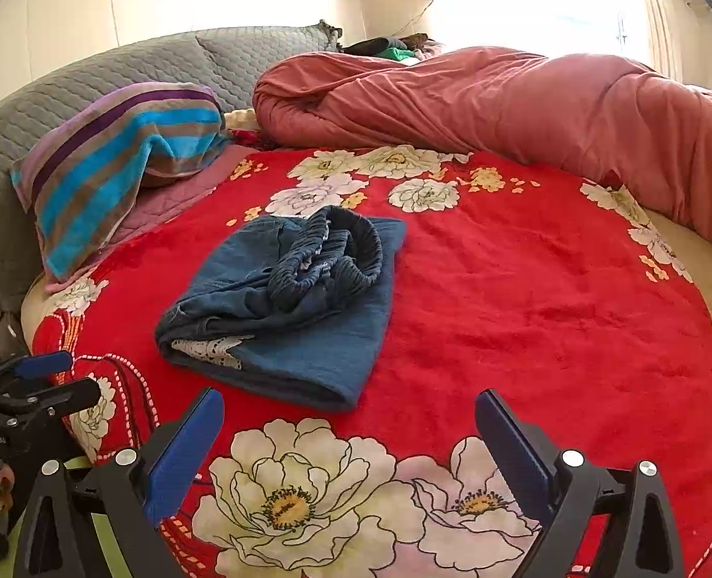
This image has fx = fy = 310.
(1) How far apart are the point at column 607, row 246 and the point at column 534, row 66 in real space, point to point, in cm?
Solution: 45.1 cm
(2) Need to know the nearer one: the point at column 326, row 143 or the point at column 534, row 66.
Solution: the point at column 534, row 66
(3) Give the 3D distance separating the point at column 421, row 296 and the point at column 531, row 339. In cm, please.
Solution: 10.3 cm
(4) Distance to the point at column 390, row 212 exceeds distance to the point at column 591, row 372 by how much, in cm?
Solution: 23.0 cm
